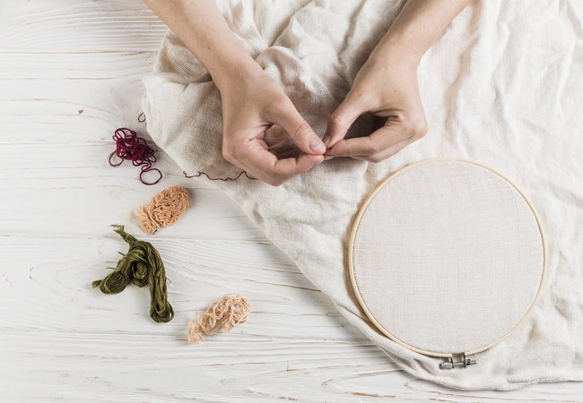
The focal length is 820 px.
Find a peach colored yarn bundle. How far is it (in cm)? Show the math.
Location: (220, 317)
Endpoints: (188, 335), (247, 301)
Apparent size = √((247 − 188)² + (335 − 301)²) = 68 px
Actual size ≈ 7.1 cm
Depth = focal length × actual size / apparent size = 820 × 7.1 / 68 = 85.6 cm
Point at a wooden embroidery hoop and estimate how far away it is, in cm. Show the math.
Location: (409, 346)
Endpoints: (402, 168), (475, 362)
Apparent size = √((475 − 402)² + (362 − 168)²) = 207 px
Actual size ≈ 20.9 cm
Depth = focal length × actual size / apparent size = 820 × 20.9 / 207 = 82.8 cm
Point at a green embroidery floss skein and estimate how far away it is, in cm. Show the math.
Location: (140, 275)
Endpoints: (111, 226), (169, 321)
Apparent size = √((169 − 111)² + (321 − 226)²) = 111 px
Actual size ≈ 11.6 cm
Depth = focal length × actual size / apparent size = 820 × 11.6 / 111 = 85.7 cm
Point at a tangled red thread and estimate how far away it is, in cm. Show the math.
Location: (134, 152)
Endpoints: (115, 131), (159, 181)
Apparent size = √((159 − 115)² + (181 − 131)²) = 67 px
Actual size ≈ 7.2 cm
Depth = focal length × actual size / apparent size = 820 × 7.2 / 67 = 88.1 cm
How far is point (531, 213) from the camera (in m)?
0.831
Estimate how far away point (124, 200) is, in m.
0.886
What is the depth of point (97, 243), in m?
0.882
